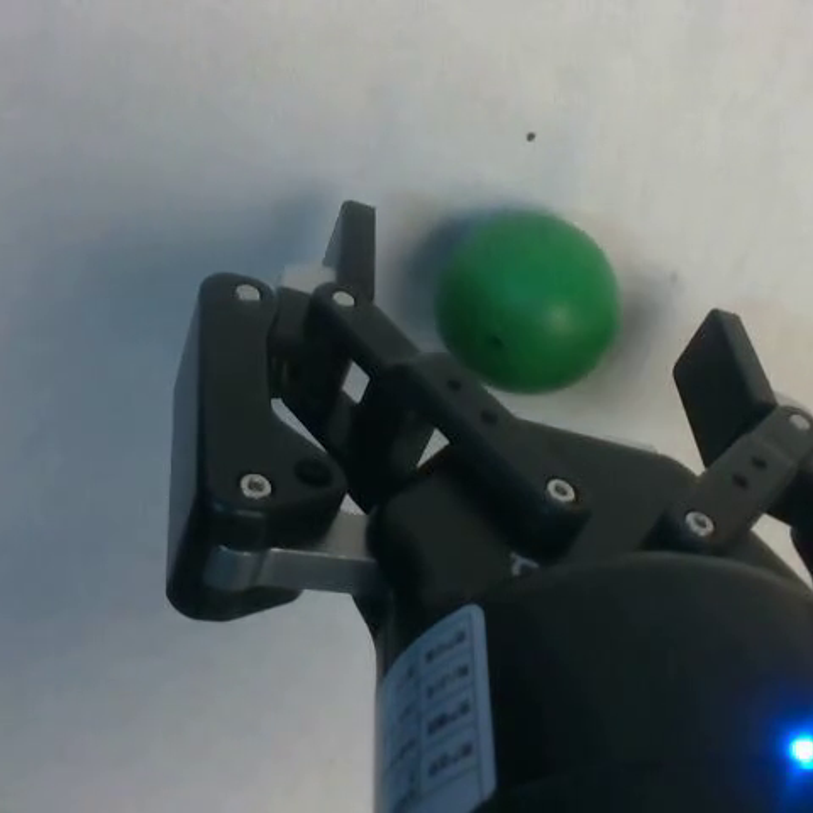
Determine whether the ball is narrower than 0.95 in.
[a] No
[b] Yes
a
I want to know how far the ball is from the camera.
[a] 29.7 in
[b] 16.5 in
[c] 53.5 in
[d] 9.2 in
d
